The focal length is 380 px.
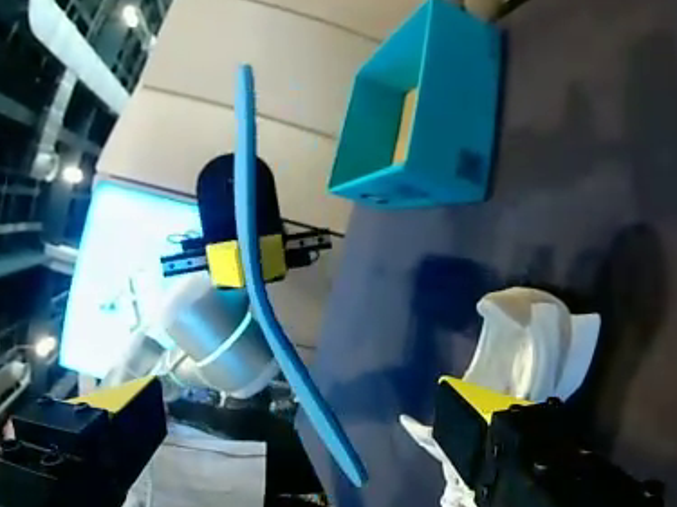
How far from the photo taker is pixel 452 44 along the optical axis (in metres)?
0.487

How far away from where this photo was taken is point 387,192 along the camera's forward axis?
2.109ft

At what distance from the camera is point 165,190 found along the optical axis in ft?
6.144

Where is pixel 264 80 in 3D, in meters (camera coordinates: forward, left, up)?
(2.182, 0.447, 1.090)

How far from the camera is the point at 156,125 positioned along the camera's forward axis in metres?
1.936

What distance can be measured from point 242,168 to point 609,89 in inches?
15.97

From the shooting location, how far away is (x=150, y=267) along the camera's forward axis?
69.58 inches

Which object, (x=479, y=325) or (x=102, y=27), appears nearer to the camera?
(x=479, y=325)

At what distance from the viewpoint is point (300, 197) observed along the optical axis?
2.170 m

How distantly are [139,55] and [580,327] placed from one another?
7313mm

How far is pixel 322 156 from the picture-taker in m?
2.295

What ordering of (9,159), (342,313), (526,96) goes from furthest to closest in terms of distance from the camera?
(9,159) > (342,313) > (526,96)

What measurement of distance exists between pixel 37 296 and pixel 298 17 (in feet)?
20.450

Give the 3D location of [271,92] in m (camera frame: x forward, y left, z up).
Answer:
(2.206, 0.403, 1.007)

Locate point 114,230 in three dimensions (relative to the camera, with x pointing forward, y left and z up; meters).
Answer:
(1.696, 1.134, 0.117)

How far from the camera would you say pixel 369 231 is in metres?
0.918

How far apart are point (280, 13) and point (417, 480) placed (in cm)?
259.2

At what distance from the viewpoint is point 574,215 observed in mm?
356

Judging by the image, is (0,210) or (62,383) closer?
(0,210)

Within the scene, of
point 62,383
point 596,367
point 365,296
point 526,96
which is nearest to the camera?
point 596,367

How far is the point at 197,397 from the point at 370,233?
6.033 ft

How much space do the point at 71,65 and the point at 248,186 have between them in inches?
234.37

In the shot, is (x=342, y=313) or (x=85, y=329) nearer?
(x=342, y=313)
